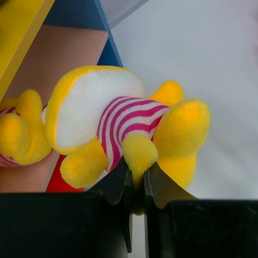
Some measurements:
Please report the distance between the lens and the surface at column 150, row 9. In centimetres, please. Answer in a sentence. The surface at column 150, row 9 appears at a camera distance of 56.6 centimetres.
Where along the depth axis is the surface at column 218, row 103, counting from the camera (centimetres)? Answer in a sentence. The estimated depth of the surface at column 218, row 103 from the camera is 43.3 centimetres.
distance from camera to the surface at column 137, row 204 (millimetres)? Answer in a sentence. The distance between the lens and the surface at column 137, row 204 is 108 millimetres.
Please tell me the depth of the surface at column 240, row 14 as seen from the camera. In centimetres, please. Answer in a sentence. In camera coordinates, the surface at column 240, row 14 has a depth of 50.0 centimetres.
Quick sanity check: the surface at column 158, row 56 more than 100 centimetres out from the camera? Nope
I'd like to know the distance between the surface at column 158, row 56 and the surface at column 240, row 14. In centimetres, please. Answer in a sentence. The distance of the surface at column 158, row 56 from the surface at column 240, row 14 is about 22.7 centimetres.
